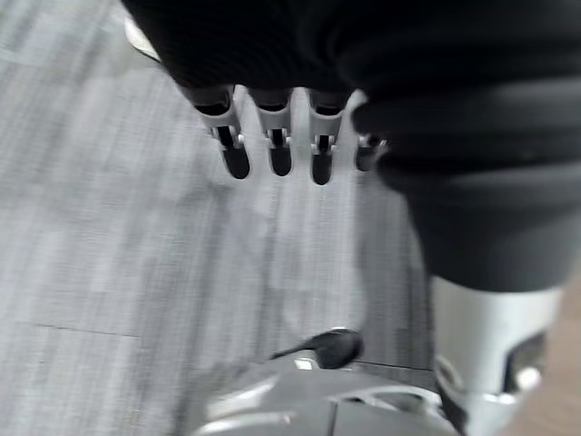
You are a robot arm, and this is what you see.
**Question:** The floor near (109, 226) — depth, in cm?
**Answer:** 53.9cm

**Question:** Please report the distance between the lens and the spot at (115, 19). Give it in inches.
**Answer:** 26.8in

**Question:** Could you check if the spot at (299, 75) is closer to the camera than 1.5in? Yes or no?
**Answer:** No

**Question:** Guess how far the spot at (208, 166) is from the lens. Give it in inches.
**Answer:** 23.2in

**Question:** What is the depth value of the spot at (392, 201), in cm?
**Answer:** 60.2cm

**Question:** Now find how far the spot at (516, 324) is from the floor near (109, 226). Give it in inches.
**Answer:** 25.0in

